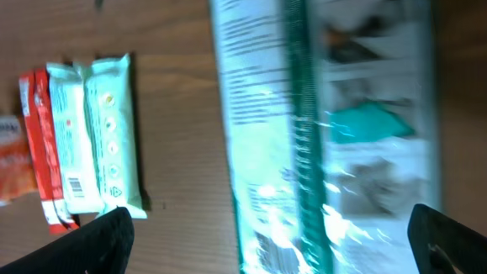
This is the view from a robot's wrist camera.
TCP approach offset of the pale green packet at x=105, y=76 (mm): 139
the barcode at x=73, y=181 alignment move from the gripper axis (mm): left: 166 and down: 64
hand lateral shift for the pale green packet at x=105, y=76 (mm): left: 128
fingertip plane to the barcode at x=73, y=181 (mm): 119
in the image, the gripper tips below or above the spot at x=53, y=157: below
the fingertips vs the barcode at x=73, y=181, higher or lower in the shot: lower
